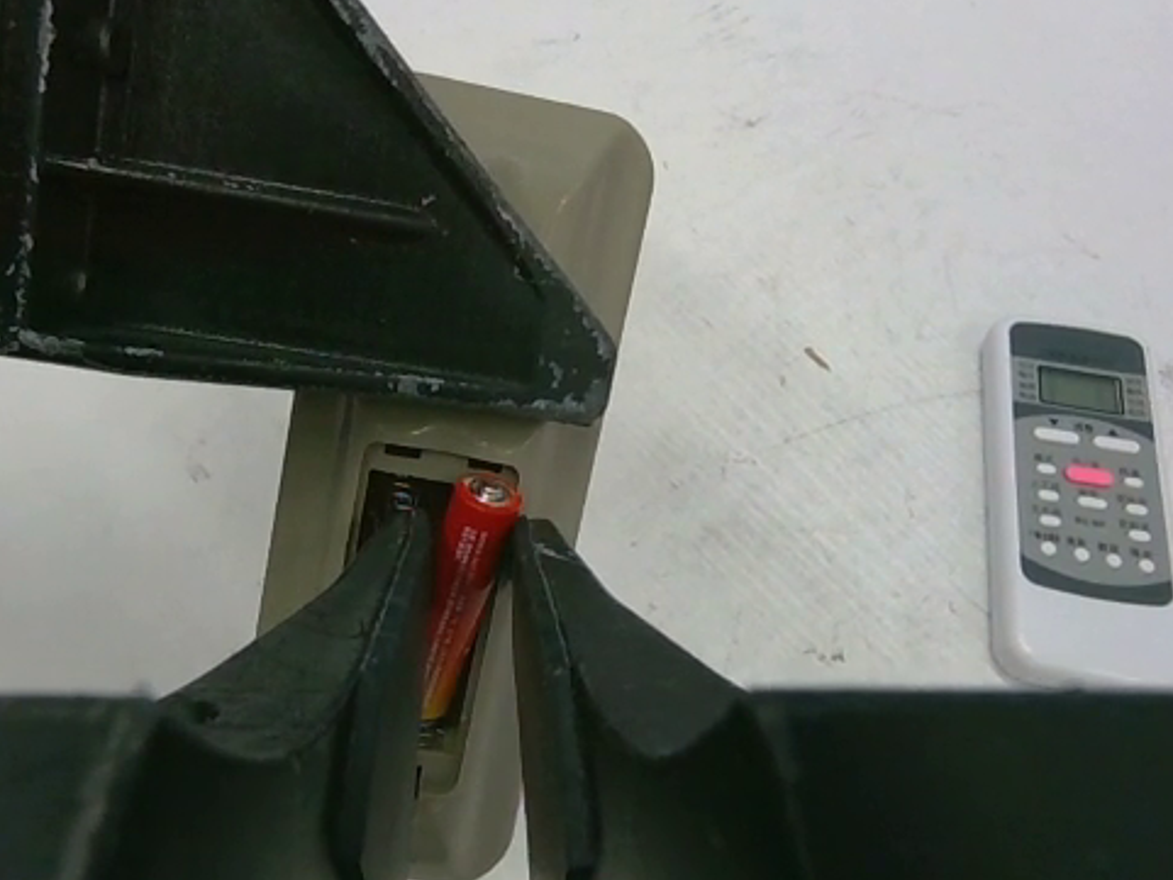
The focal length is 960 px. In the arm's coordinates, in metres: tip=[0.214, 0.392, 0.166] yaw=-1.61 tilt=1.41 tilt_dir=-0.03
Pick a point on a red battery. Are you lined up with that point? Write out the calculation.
Red battery: pixel (467, 571)
Going straight down, the gripper lands at: (471, 541)
Gap right in the picture ≈ 0.000 m
Gap up in the picture ≈ -0.007 m
Picture right, in the arm's axes = (cos(yaw), sin(yaw)) = (cos(-1.61), sin(-1.61)) = (-0.039, -0.999)
Picture up, in the arm's axes = (-sin(yaw), cos(yaw)) = (0.999, -0.039)
Move = gap right × picture right + gap up × picture up = 0.000 × (-0.039, -0.999) + (-0.007) × (0.999, -0.039) = (-0.007, 0.000) m
Target = tip + move = (0.214, 0.392) + (-0.007, 0.000) = (0.207, 0.392) m
Length of the move = √((-0.007)² + 0.000²) = 0.007 m
Lined up (within 0.02 m)? 0.007 < 0.02, so yes
